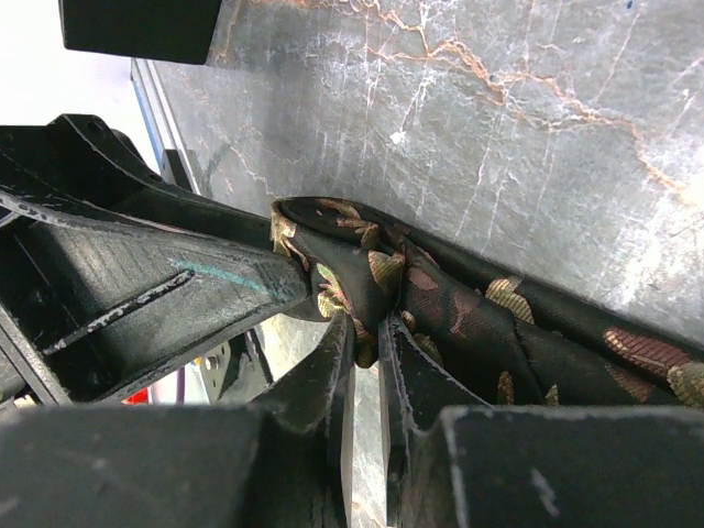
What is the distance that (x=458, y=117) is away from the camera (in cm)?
12.1

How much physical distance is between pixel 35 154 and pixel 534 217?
0.586 feet

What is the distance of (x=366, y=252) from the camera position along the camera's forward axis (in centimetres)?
13.1

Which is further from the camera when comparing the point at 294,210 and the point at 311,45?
the point at 311,45

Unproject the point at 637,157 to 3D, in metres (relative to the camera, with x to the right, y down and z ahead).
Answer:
(0.052, -0.019, 0.084)

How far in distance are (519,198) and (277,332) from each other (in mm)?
165

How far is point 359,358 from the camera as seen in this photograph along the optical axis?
13.5 cm

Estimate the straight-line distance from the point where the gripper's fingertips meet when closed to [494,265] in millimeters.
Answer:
48

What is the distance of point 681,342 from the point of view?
81 millimetres

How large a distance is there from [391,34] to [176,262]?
94 millimetres

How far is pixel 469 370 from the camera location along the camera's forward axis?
0.114 m

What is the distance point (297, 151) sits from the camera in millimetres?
205

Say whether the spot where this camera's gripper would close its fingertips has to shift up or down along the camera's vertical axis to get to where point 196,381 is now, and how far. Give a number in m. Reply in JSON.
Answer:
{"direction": "down", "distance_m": 0.079}

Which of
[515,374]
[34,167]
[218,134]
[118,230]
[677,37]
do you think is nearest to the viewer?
[677,37]

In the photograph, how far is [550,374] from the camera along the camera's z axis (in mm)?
96

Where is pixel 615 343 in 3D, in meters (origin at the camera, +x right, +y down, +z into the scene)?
(0.050, 0.015, 0.088)

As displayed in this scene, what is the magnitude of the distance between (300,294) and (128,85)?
53.1 cm

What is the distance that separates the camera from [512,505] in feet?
0.096

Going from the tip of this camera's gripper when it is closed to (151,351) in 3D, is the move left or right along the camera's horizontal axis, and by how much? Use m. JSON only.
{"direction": "left", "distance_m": 0.070}

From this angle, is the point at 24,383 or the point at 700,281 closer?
the point at 700,281

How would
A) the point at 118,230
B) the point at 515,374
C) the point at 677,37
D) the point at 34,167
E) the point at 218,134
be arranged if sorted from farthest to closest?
the point at 218,134
the point at 34,167
the point at 118,230
the point at 515,374
the point at 677,37

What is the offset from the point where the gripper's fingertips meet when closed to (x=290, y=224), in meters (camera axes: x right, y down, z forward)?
(-0.024, -0.029, 0.000)

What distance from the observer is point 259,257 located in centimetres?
14.4

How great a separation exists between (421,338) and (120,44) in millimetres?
255

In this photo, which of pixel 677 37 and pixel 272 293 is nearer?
pixel 677 37

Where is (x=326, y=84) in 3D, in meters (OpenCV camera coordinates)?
(-0.009, -0.067, 0.178)
